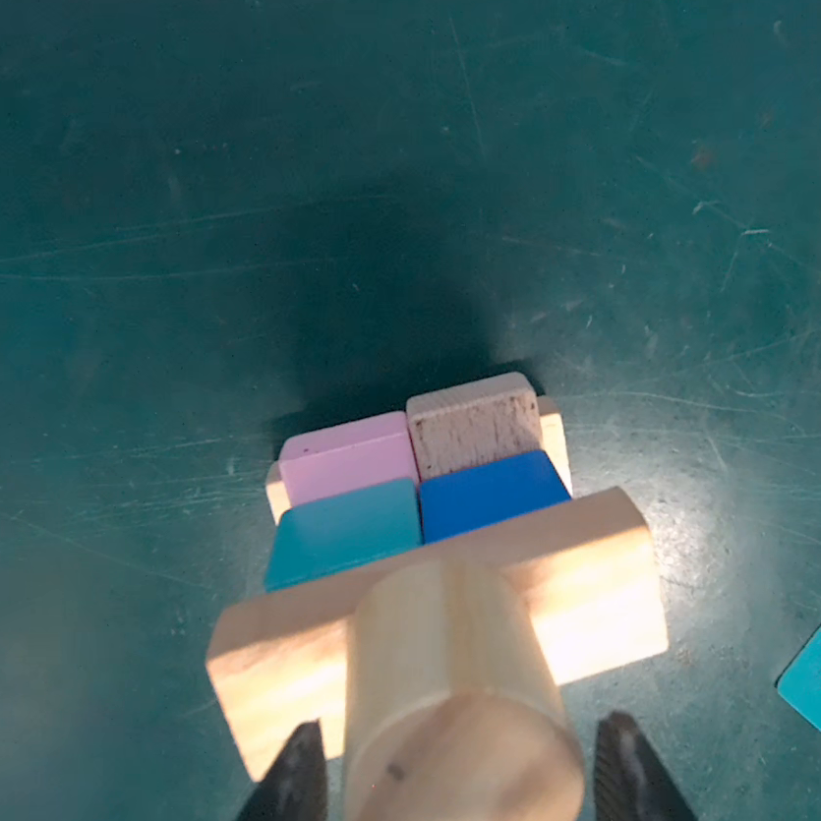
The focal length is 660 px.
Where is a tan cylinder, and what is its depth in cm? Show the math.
Position in the image: (445, 638)
Edges: (346, 725), (571, 732)
Size in the image = √((571 - 346)² + (732 - 725)²) = 225 px
Physical size ≈ 2.9 cm
Distance from the camera = focal length × physical size / size in the image = 660 × 2.9 / 225 = 8.5 cm
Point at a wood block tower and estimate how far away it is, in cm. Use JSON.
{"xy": [451, 506], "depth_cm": 13.7}
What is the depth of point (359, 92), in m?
0.157
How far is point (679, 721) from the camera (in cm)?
21.3
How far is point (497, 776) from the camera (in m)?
0.083
